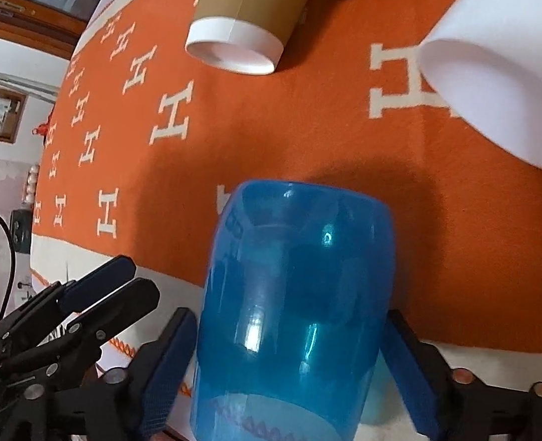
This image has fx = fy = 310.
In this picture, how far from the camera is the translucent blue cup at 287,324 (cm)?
Approximately 8.7 centimetres.
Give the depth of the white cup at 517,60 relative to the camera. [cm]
Approximately 5.2 centimetres.
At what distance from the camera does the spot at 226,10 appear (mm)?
Approximately 127 millimetres.
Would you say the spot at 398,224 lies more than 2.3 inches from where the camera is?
Yep.
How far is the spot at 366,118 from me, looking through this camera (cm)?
Approximately 13.6 centimetres.
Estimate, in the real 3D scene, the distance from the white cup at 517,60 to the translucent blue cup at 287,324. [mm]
Approximately 100 millimetres.
